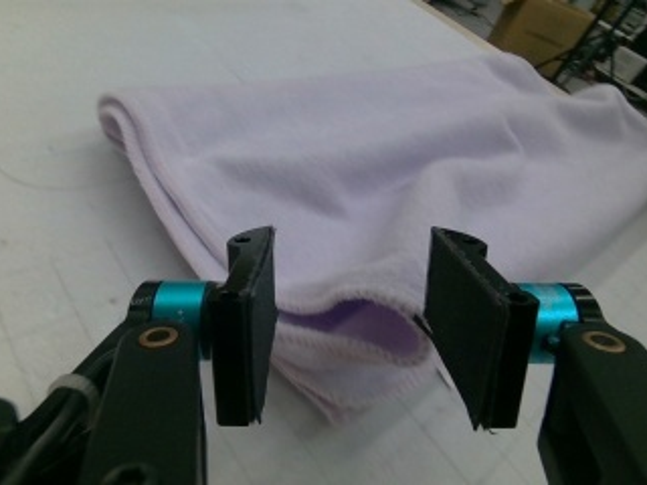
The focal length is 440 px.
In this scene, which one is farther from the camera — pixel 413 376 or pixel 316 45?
pixel 316 45

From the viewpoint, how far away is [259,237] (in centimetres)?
9.3

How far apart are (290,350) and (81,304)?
0.076m

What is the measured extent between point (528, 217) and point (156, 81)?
22.0 cm

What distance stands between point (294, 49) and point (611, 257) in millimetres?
257

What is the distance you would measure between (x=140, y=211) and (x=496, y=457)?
164 millimetres

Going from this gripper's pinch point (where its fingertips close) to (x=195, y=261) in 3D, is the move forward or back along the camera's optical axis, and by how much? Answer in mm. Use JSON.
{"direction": "forward", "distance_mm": 40}

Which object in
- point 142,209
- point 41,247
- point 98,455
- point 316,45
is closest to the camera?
point 98,455

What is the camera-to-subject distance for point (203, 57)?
28.0 cm

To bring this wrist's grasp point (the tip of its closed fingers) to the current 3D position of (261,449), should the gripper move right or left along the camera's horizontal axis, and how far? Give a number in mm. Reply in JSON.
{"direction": "left", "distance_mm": 25}

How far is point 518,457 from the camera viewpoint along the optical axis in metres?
0.157

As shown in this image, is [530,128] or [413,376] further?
[530,128]

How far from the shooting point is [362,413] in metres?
0.149

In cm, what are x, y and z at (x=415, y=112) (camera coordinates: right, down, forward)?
(5.8, -8.3, 28.0)

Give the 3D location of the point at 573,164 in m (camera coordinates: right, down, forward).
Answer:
(0.165, -0.052, 0.295)

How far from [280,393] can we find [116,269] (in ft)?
0.241

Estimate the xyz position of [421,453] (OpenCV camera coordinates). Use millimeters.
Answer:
(32, 70, 146)

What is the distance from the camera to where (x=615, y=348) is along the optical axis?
0.216 feet

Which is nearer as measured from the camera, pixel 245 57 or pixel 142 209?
pixel 142 209

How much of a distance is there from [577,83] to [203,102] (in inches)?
120.19

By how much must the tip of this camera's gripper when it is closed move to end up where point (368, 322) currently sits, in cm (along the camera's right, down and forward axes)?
(0.8, 1.7, 1.9)

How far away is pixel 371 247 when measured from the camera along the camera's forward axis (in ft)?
0.605

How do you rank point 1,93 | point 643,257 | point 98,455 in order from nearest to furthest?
point 98,455 → point 1,93 → point 643,257

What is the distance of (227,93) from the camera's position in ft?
0.712

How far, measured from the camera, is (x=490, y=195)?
0.238 meters

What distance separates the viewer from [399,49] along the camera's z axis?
0.399 m

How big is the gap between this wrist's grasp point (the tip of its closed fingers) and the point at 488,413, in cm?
4.9
